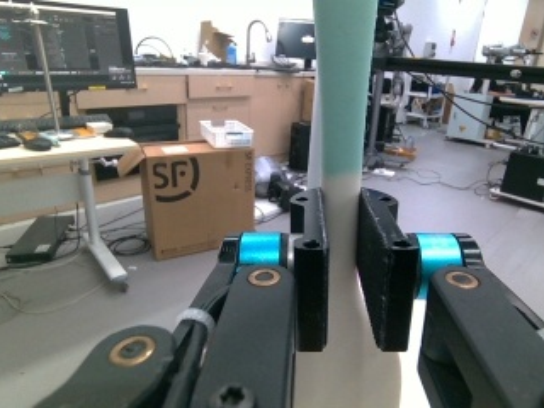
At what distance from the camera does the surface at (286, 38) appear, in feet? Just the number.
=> 11.1
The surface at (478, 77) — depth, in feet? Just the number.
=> 3.0
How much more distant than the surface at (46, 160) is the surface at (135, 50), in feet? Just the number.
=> 4.8
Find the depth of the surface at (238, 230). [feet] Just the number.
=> 6.5
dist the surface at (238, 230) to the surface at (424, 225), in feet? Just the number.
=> 3.8
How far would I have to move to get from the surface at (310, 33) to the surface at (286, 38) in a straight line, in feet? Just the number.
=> 0.8
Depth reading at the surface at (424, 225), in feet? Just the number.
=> 7.4
